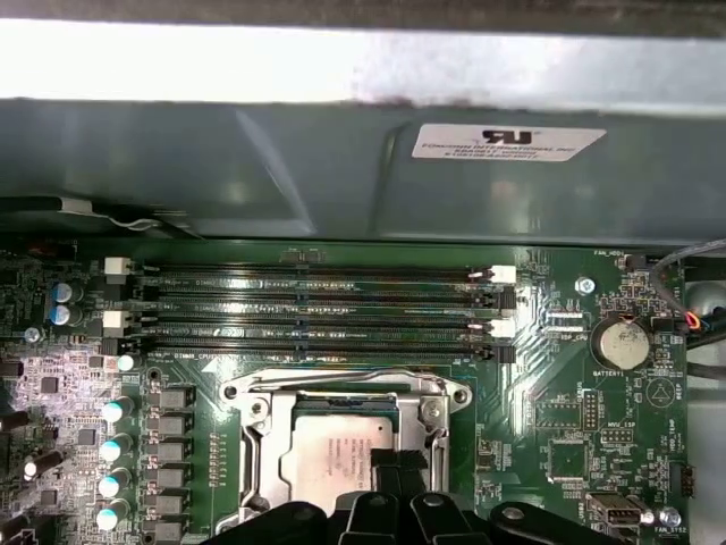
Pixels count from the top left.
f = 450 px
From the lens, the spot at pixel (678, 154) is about 81 mm away.
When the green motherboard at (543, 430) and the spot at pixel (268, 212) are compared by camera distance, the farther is the green motherboard at (543, 430).
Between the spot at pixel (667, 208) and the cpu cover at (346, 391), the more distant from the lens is the cpu cover at (346, 391).
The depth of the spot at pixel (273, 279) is 185 mm.
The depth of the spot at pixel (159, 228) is 178 mm.
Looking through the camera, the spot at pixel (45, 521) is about 175 mm away.
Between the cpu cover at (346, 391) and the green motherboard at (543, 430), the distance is 84 mm.
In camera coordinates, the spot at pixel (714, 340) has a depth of 197 mm.
